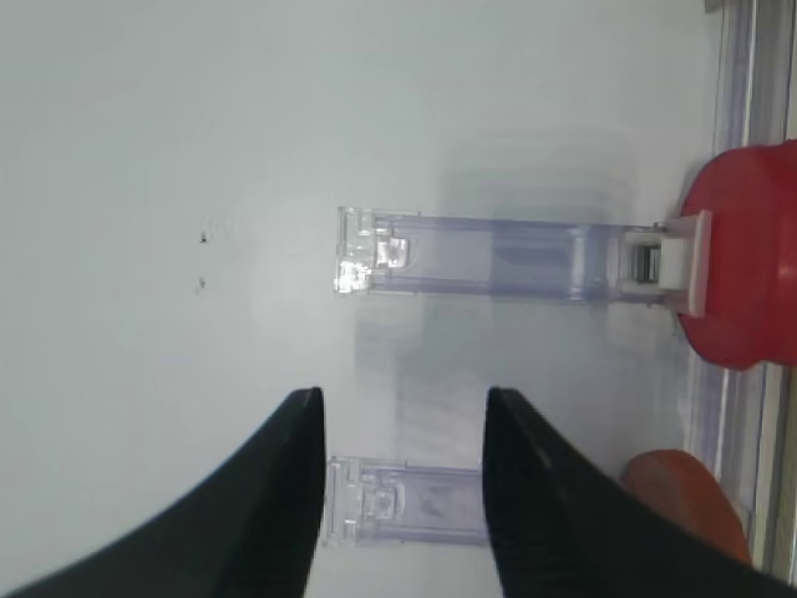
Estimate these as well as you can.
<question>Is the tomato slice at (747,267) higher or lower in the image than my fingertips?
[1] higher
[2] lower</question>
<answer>1</answer>
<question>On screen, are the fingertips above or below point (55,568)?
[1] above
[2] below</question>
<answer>1</answer>
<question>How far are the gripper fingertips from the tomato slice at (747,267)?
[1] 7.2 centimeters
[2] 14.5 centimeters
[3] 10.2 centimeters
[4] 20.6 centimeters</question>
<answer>2</answer>
